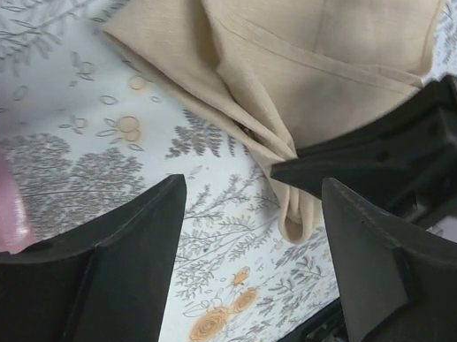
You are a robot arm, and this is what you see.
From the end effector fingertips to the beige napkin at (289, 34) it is 12.9 centimetres.
